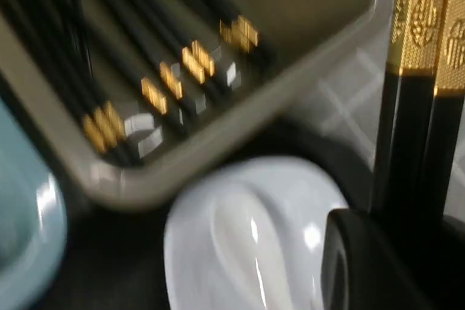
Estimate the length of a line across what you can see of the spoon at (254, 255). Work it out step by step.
True span ≈ 3.8 cm
Endpoints: (222, 266), (281, 247)
Span in pixels = √((281 - 222)² + (266 - 247)²) = 62 px
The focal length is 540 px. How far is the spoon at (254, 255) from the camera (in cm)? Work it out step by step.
Depth = focal length × true span / span in pixels = 540 × 3.8 / 62 = 33.1 cm
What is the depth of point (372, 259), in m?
0.092
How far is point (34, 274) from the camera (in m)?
0.222
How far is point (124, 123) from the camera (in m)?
0.346
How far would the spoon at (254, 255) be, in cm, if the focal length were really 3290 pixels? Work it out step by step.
Depth = focal length × true span / span in pixels = 3290 × 3.8 / 62 = 201.6 cm
